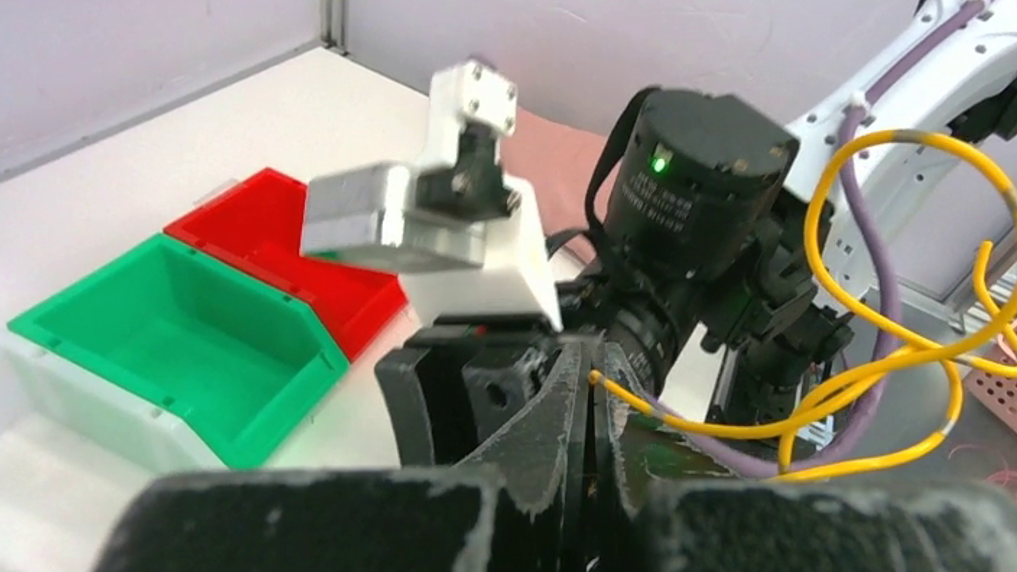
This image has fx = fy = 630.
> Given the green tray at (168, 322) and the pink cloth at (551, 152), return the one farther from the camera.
pink cloth
